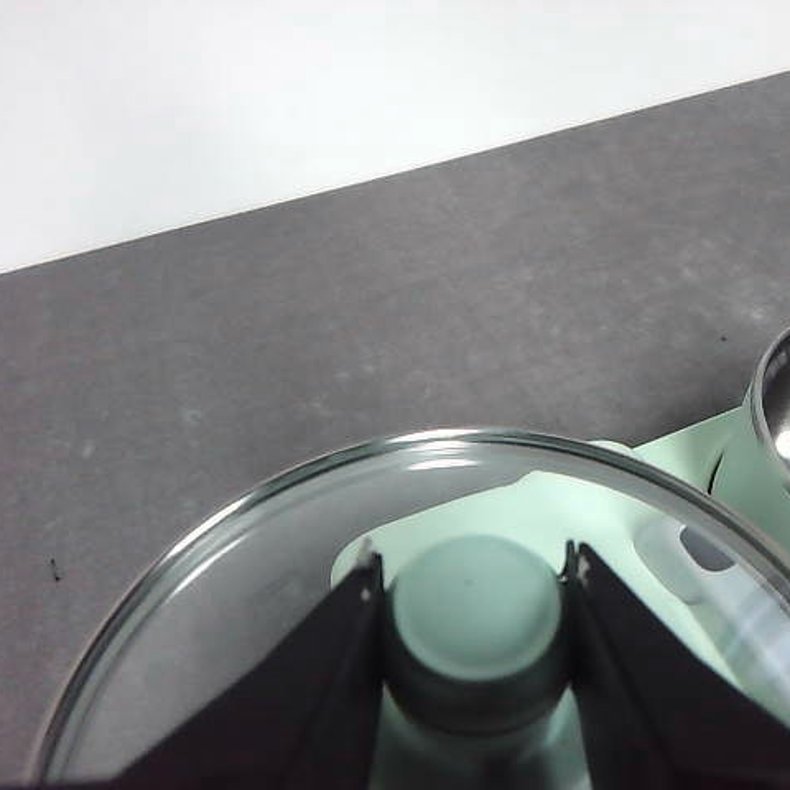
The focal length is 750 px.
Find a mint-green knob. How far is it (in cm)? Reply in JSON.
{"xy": [476, 650], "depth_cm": 10.6}
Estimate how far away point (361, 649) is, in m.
0.098
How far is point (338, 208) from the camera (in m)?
0.637
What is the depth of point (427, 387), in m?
0.511
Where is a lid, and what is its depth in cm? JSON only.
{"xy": [224, 632], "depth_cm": 16.3}
